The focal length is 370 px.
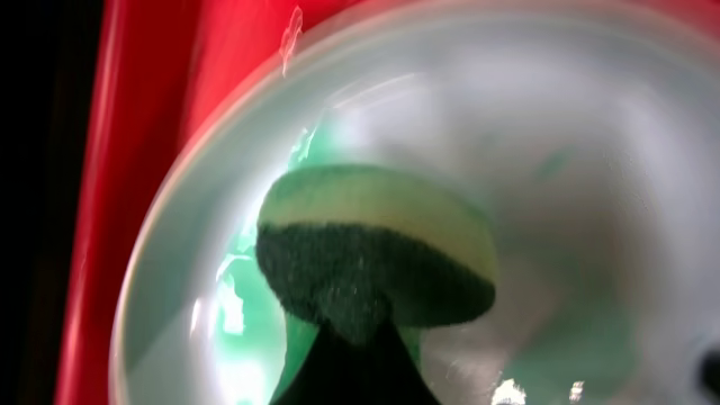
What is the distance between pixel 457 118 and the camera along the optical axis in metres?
0.094

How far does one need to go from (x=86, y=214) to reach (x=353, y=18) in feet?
0.282

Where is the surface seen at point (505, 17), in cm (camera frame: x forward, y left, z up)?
(9.2, -3.7, 4.7)

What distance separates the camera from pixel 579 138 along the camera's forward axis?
0.098m

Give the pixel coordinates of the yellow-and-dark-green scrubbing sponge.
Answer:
[377, 264]

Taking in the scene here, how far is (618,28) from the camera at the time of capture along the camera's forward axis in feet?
0.314

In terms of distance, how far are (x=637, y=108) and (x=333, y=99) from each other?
0.263 ft

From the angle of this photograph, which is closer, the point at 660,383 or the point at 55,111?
the point at 55,111

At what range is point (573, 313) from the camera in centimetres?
11.2

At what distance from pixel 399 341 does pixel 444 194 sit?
4.2cm

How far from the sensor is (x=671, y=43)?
0.098 meters

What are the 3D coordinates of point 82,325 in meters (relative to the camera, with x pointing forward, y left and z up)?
(0.098, 0.075, -0.033)

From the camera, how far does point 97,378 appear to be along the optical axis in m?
0.101

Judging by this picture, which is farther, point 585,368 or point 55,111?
point 585,368

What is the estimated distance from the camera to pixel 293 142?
94 mm

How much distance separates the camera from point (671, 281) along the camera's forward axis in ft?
0.357

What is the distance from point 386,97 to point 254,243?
2.03 inches
